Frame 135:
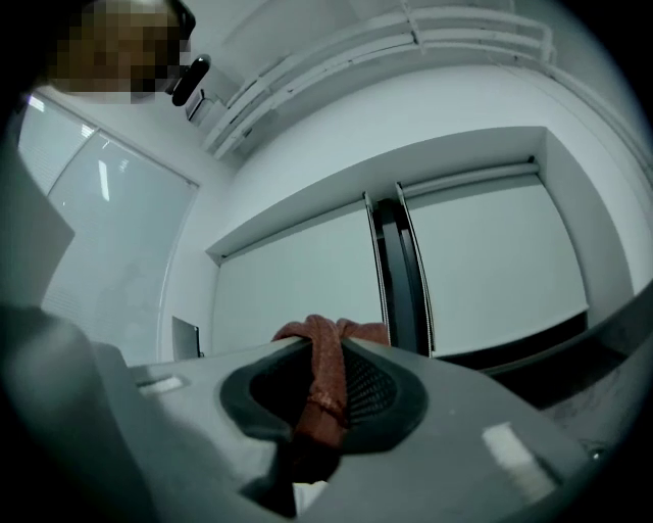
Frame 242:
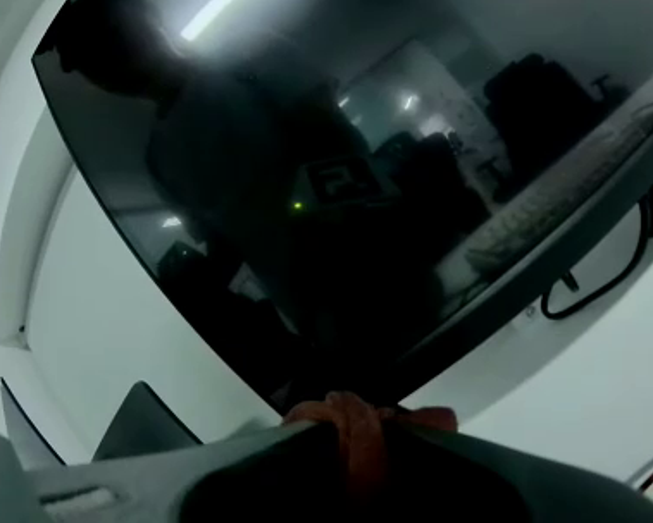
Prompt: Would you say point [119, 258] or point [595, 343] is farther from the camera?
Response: Point [119, 258]

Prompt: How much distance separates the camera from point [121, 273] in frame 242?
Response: 24.3 inches

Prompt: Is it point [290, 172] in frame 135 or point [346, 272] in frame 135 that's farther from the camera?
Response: Point [290, 172] in frame 135

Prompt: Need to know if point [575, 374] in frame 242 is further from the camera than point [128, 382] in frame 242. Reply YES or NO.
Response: NO

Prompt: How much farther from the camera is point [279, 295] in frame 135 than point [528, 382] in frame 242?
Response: 23.0 inches

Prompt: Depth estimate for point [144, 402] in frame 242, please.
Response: 13.9 inches

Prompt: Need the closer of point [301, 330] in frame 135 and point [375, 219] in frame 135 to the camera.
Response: Point [301, 330] in frame 135

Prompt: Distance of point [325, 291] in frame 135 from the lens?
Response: 24.2 inches

